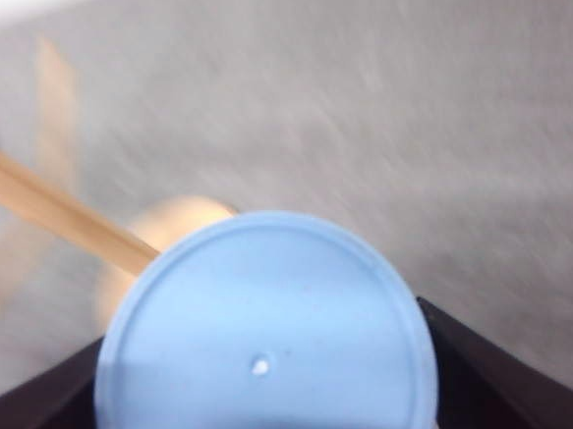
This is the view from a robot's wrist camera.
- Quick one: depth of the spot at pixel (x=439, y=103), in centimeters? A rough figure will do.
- The range from the camera to the spot at pixel (x=439, y=103) is 35 cm.
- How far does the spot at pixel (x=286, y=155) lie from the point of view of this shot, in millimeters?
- Looking through the camera, the spot at pixel (x=286, y=155) is about 388 mm away.
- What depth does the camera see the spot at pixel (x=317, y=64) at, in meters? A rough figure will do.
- From the viewpoint of this photo, the spot at pixel (x=317, y=64) is 0.42 m away.
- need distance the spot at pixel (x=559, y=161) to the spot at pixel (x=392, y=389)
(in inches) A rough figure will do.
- The segment joining the spot at pixel (x=559, y=161) and the spot at pixel (x=392, y=389) has a length of 11 in.
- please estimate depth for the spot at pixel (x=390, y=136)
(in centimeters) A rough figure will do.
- The depth of the spot at pixel (x=390, y=136) is 35 cm.
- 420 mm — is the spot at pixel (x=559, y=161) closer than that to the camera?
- Yep
